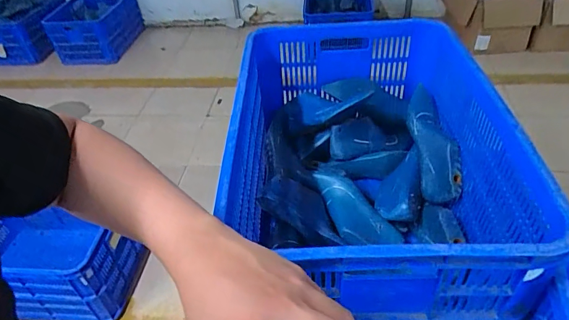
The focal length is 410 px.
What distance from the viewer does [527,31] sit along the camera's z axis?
239.6 centimetres

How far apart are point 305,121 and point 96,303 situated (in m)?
0.907

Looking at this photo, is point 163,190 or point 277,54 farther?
point 277,54

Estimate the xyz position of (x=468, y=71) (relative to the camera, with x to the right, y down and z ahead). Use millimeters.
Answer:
(349, -169, 783)

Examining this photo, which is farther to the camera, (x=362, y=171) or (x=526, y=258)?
(x=362, y=171)

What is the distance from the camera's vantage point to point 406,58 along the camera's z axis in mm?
930

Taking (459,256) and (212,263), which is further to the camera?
(459,256)

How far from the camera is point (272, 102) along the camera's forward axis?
995 mm

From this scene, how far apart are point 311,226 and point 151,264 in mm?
929

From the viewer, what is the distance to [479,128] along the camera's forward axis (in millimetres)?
728

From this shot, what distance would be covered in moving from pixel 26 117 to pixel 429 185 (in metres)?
0.688

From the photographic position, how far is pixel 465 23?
2.432m

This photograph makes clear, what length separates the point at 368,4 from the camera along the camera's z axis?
99.77 inches

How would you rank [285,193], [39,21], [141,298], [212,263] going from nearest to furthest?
[212,263] → [285,193] → [141,298] → [39,21]

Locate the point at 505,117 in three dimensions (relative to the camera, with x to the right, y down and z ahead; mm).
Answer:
(348, -67, 649)

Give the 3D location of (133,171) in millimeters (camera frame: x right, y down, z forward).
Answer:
(-153, 12, 416)

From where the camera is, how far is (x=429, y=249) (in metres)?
0.449

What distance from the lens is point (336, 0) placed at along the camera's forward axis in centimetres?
255.2

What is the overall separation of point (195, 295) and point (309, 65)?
0.741m

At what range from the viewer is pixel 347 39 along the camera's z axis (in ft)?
2.917

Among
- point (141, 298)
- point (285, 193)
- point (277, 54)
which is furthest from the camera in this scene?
point (141, 298)

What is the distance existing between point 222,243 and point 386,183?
2.064 ft

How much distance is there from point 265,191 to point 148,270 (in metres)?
0.901
